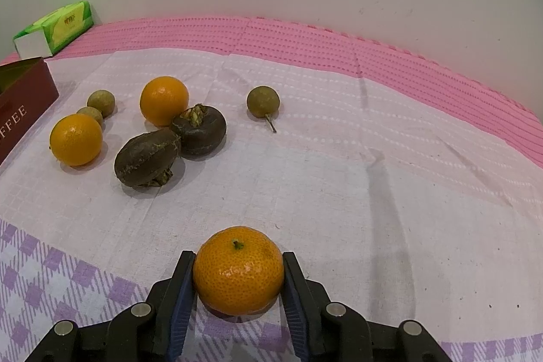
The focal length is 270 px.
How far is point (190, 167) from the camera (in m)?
0.17
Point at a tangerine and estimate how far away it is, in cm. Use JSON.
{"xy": [238, 270], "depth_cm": 9.6}
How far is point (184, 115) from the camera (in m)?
0.16
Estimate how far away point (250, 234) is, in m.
0.11
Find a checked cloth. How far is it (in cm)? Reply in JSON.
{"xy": [410, 201], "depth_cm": 14.8}
